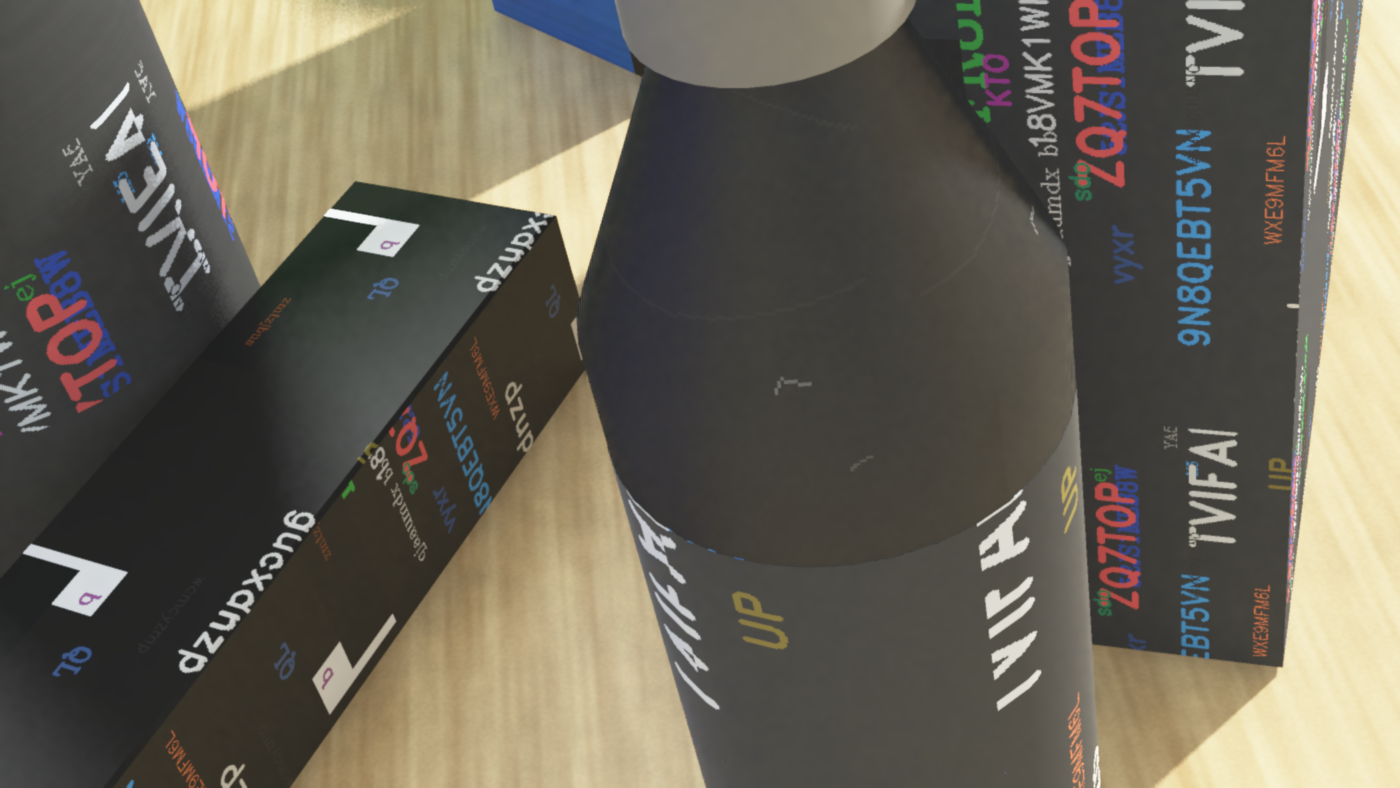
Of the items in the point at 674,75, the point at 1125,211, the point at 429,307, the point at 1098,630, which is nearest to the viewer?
the point at 674,75

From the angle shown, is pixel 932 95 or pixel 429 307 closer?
pixel 932 95

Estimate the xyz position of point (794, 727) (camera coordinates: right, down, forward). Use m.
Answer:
(0.011, 0.040, 0.234)

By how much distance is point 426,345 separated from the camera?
0.349m

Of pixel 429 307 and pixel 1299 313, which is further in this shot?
pixel 429 307

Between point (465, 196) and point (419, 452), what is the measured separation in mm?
114

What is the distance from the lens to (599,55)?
0.475 m

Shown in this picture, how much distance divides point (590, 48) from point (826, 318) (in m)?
0.293

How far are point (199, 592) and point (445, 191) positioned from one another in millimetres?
156

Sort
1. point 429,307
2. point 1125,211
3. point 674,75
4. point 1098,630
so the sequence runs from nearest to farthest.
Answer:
point 674,75 → point 1125,211 → point 1098,630 → point 429,307

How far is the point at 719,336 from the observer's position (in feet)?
0.654

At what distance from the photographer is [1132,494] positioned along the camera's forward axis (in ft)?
0.964

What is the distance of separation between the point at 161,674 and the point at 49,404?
0.067 metres

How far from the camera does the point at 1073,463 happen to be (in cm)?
22.7

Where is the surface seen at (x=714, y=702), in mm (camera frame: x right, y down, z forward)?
(2, 38, 241)

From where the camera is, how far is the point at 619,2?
0.190 meters

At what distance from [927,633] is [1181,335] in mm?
72

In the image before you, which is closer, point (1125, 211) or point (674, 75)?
point (674, 75)

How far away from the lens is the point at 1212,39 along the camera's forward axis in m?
0.236

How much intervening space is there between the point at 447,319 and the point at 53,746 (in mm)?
102

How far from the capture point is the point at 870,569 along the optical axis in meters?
0.212

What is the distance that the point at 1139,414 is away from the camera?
0.282 m

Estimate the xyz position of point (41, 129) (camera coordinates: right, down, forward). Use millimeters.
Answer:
(-107, -43, 319)
